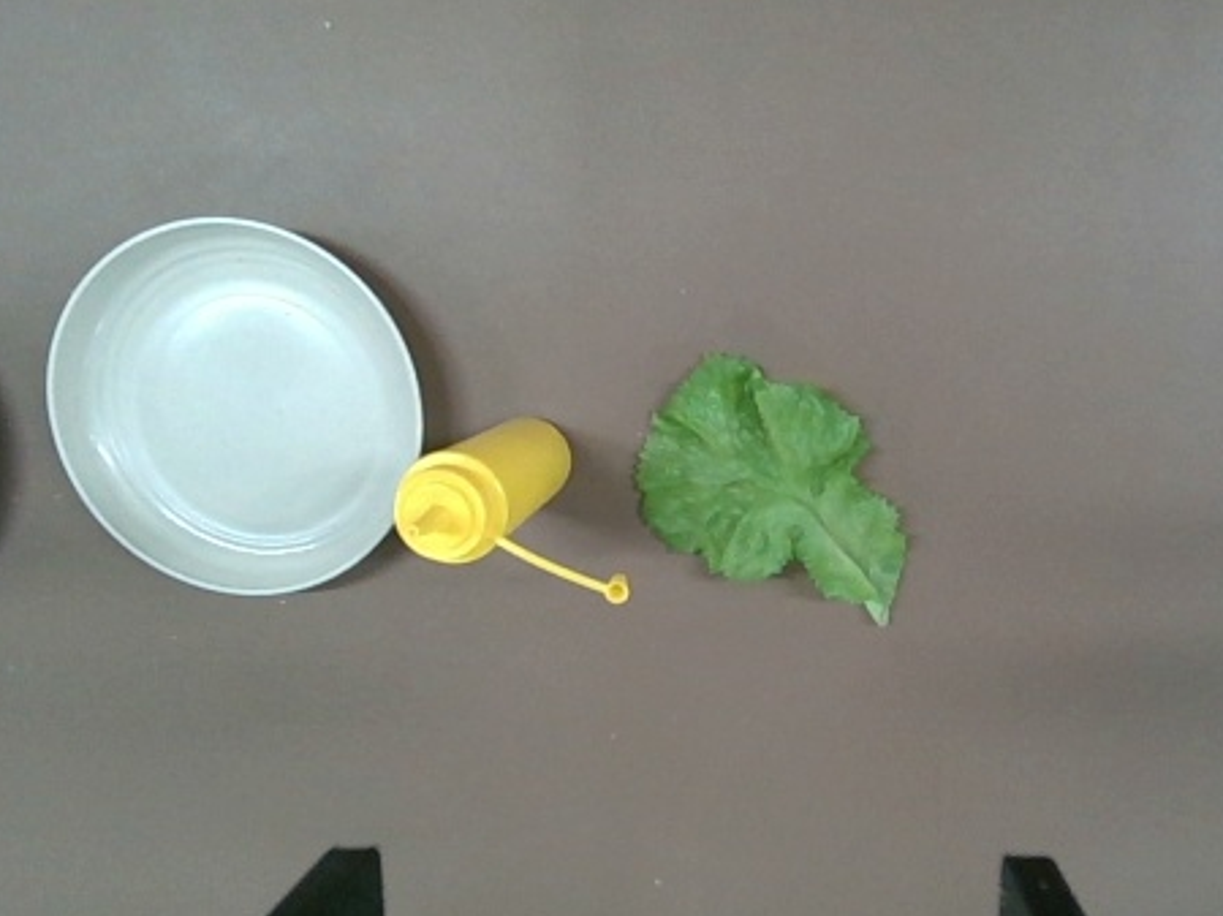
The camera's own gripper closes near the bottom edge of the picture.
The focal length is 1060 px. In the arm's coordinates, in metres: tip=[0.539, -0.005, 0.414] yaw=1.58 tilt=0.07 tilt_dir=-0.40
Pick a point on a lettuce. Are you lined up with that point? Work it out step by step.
Lettuce: pixel (770, 479)
Going straight down, the gripper lands at: (762, 475)
Offset right in the picture ≈ 0.004 m
Offset up in the picture ≈ -0.002 m
Picture right, in the arm's axes = (cos(yaw), sin(yaw)) = (cos(1.58), sin(1.58)) = (-0.009, 1.000)
Picture up, in the arm's axes = (-sin(yaw), cos(yaw)) = (-1.000, -0.009)
Move = offset right × picture right + offset up × picture up = 0.004 × (-0.009, 1.000) + (-0.002) × (-1.000, -0.009) = (0.002, 0.004) m
Target = tip + move = (0.539, -0.005) + (0.002, 0.004) = (0.541, -0.001) m
Distance to move = √(0.002² + 0.004²) = 0.004 m
Lined up (within 0.02 m)? 0.004 < 0.02, so yes
